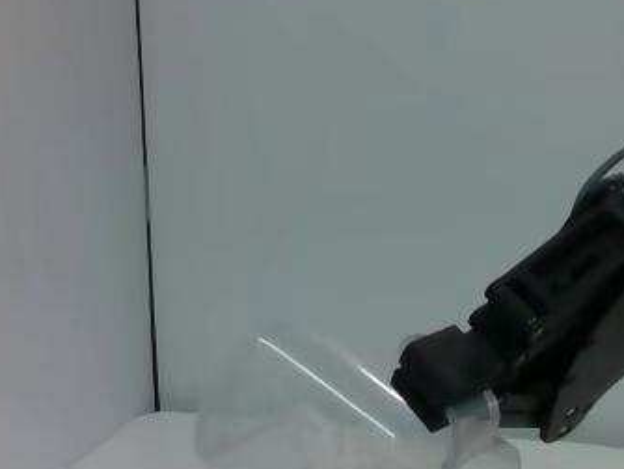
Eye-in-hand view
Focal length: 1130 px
[request] Please tell me whether pixel column 336, row 177 or pixel column 43, row 21 is farther from the camera.
1: pixel column 336, row 177
2: pixel column 43, row 21
[reply] 1
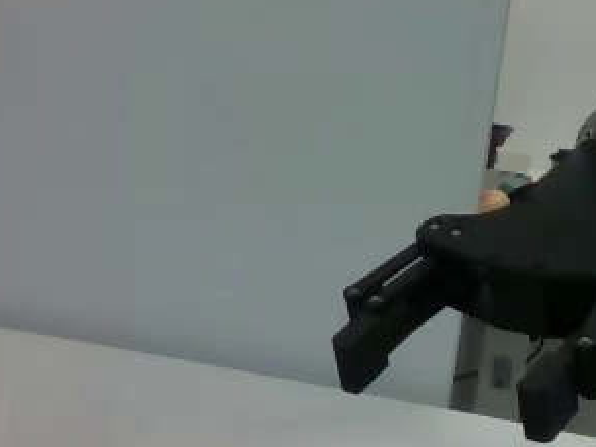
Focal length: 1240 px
[request] Please tell me whether pixel column 554, row 33 or pixel column 233, row 415 is farther from the camera.
1: pixel column 233, row 415
2: pixel column 554, row 33
[reply] 2
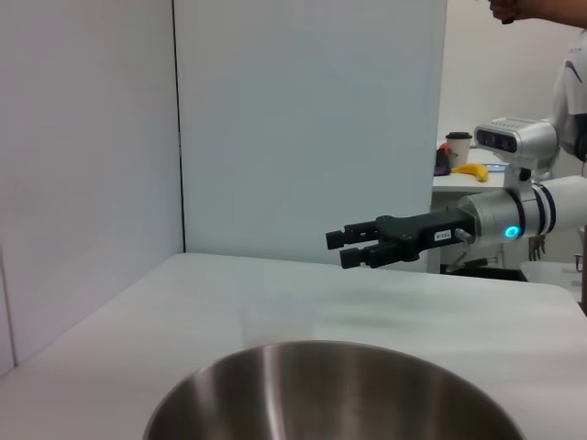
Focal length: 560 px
[request] Please tell me whether the banana seen at column 472, row 170 or pixel column 437, row 299 is farther from the camera.
1: pixel column 437, row 299
2: the banana seen at column 472, row 170
[reply] 2
